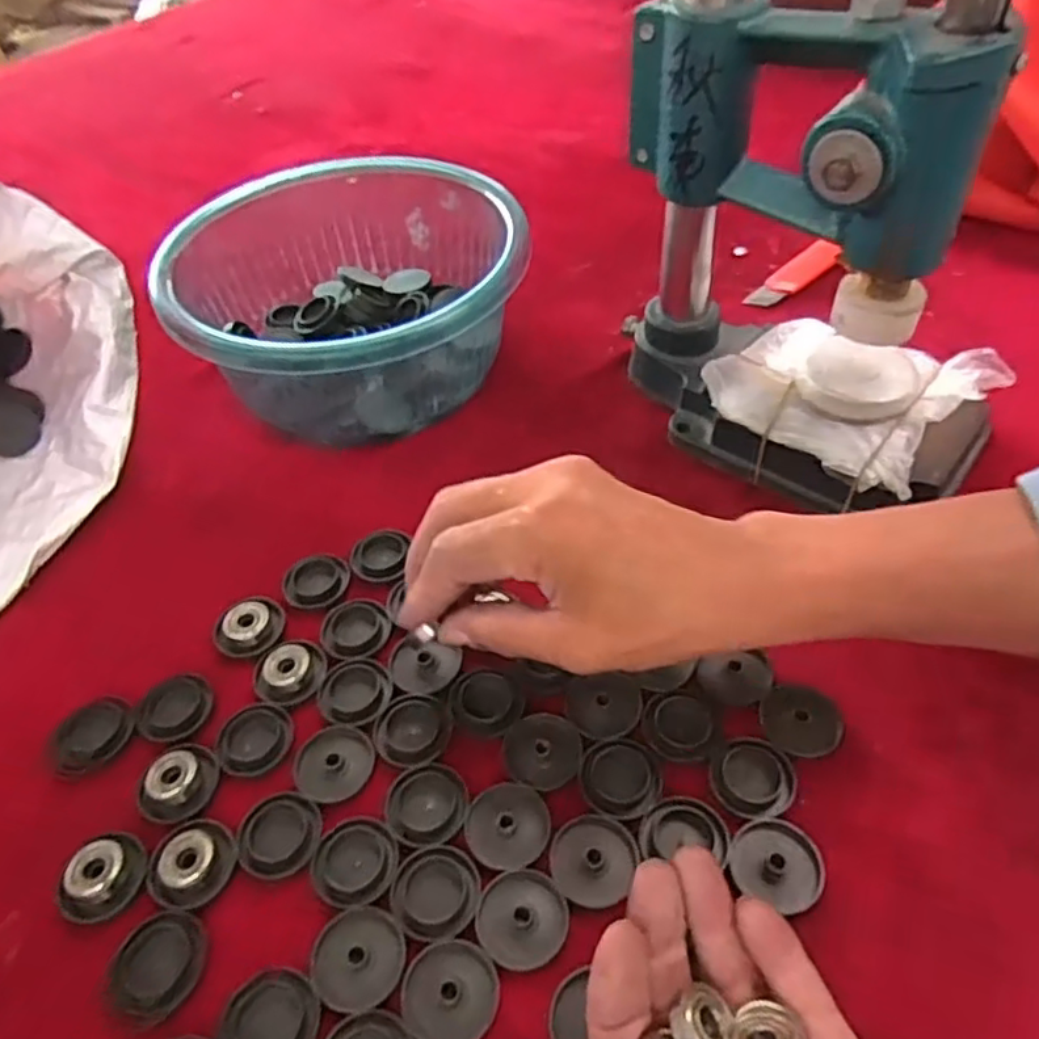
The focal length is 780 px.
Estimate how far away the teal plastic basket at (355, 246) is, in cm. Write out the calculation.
Edges: (147, 270), (526, 270)
Real span ≈ 23.3 cm
Span in the image = 526 - 147 = 379 px
Depth = focal length * real span / span in the image = 780 * 23.3 / 379 = 48.0 cm
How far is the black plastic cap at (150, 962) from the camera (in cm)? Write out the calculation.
Edges: (157, 914), (157, 1024)
Real span ≈ 4.0 cm
Span in the image = 1024 - 914 = 110 px
Depth = focal length * real span / span in the image = 780 * 4.0 / 110 = 28.4 cm
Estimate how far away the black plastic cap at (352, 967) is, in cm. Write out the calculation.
Edges: (358, 907), (358, 1014)
Real span ≈ 3.8 cm
Span in the image = 1014 - 907 = 107 px
Depth = focal length * real span / span in the image = 780 * 3.8 / 107 = 27.7 cm
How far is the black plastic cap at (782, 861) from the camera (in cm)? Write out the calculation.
Edges: (727, 868), (824, 868)
Real span ≈ 3.6 cm
Span in the image = 824 - 727 = 97 px
Depth = focal length * real span / span in the image = 780 * 3.6 / 97 = 28.9 cm
